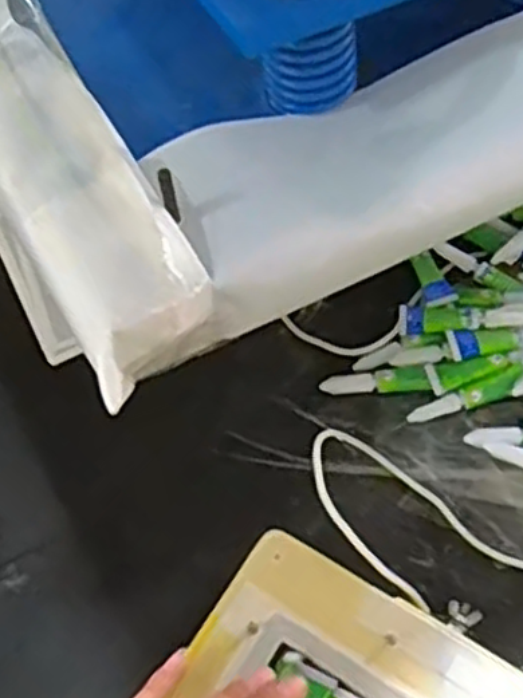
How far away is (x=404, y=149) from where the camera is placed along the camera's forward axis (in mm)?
414

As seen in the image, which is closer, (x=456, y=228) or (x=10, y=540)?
(x=456, y=228)

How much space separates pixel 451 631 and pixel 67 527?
21.4cm

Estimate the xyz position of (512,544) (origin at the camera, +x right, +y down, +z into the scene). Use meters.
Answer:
(0.137, 0.106, 0.483)

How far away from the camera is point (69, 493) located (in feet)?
1.666

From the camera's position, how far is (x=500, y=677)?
1.349ft

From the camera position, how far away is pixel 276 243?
397mm

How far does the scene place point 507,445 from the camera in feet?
1.652

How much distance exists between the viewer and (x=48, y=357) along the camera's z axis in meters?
0.554

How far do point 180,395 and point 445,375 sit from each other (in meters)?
0.159

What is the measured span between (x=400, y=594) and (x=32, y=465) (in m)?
0.221

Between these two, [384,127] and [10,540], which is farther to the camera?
[10,540]

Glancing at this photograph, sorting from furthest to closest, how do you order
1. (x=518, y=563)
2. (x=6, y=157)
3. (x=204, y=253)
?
(x=518, y=563) > (x=6, y=157) > (x=204, y=253)

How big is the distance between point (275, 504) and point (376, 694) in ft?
0.391

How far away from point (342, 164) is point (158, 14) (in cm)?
15.5

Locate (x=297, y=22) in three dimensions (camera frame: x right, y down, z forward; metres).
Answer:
(0.016, -0.143, 0.375)

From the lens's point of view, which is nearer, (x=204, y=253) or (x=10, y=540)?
(x=204, y=253)

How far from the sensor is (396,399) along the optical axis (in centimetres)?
52.7

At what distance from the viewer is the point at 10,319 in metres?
0.568

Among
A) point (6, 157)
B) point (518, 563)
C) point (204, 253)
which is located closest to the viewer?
point (204, 253)

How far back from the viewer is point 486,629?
44.6cm

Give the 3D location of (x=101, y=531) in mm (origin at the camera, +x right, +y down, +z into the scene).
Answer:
(-88, 100, 496)

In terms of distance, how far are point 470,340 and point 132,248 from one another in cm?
23.3
